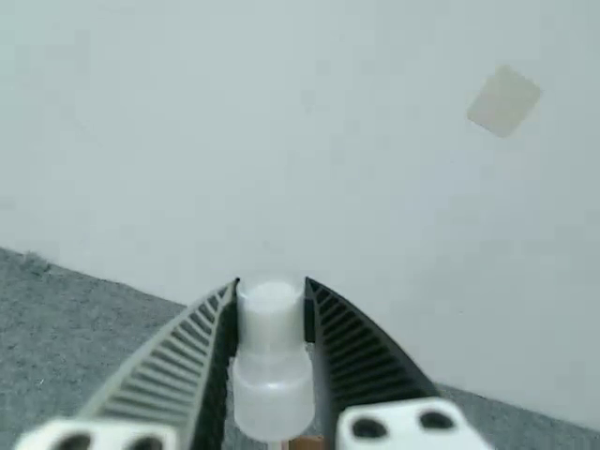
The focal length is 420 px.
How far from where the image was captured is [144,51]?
421mm

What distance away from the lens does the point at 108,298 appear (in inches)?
18.39

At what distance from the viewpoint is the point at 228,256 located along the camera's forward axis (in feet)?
1.76

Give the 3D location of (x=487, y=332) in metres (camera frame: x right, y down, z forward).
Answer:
(0.250, 0.138, 0.565)

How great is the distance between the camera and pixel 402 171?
0.46 m

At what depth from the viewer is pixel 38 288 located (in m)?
0.44

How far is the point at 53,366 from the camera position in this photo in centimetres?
36.8

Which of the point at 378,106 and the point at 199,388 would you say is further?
the point at 378,106

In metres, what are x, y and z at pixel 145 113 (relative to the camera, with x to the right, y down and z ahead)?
(-0.163, -0.122, 0.450)

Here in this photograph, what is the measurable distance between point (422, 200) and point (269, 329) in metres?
0.39

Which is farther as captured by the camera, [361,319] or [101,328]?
[101,328]

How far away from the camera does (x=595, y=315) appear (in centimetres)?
53.0

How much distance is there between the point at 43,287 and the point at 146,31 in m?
0.28

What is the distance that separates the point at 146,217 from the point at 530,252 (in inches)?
17.95

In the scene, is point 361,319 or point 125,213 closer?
point 361,319

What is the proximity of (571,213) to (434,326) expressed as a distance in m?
0.21

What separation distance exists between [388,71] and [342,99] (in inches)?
2.02

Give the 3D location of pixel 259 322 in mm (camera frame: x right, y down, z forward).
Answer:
(-11, 27, 120)

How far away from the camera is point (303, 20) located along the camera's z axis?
1.315 ft

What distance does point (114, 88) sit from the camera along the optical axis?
440 millimetres

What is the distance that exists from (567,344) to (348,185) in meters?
0.37
